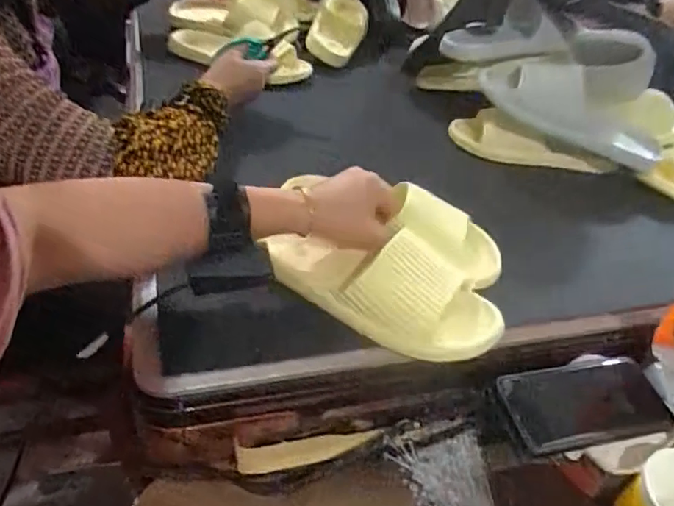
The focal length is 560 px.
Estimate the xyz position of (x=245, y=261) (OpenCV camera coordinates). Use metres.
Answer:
(-0.077, 0.007, 0.470)

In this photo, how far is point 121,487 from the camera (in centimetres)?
51.7

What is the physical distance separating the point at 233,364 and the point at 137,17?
2.749 feet

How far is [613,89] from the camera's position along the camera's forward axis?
0.85 metres

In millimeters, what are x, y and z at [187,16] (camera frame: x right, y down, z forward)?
(-271, -427, 1015)

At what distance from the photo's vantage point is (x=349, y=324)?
1.688ft

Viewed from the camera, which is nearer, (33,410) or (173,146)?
(33,410)

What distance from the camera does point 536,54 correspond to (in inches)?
33.13

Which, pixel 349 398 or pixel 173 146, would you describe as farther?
pixel 173 146

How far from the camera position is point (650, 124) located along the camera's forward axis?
0.88 metres

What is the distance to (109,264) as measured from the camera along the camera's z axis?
0.45 meters

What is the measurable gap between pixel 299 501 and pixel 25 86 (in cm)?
45.6

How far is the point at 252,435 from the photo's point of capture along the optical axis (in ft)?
1.69

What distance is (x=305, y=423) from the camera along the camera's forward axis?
53.3 centimetres

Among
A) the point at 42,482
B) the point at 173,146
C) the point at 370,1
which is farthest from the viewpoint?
the point at 370,1

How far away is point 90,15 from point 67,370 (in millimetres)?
954

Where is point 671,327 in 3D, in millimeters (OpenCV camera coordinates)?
(311, 69, 523)

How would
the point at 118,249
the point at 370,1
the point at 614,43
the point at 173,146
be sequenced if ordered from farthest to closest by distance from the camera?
the point at 370,1 > the point at 614,43 > the point at 173,146 > the point at 118,249

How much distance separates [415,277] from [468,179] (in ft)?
1.27

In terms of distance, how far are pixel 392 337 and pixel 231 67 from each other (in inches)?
18.24

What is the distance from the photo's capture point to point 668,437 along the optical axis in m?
0.51

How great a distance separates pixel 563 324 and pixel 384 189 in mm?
229

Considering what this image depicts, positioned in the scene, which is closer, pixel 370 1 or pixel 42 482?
pixel 42 482
